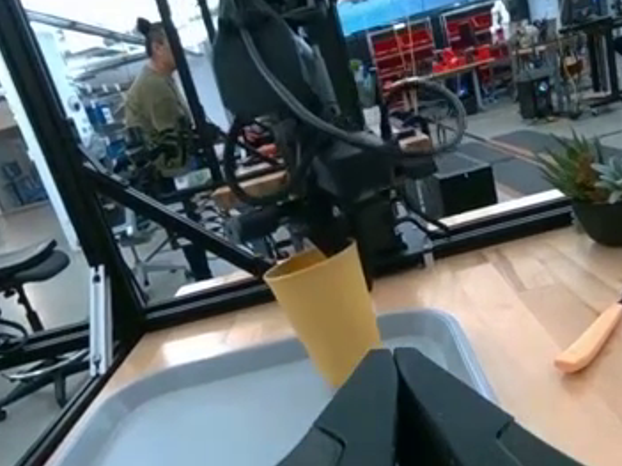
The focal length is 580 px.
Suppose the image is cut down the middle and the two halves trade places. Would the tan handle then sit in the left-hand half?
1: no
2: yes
2: yes
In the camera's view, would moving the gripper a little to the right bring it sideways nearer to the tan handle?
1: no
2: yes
2: yes
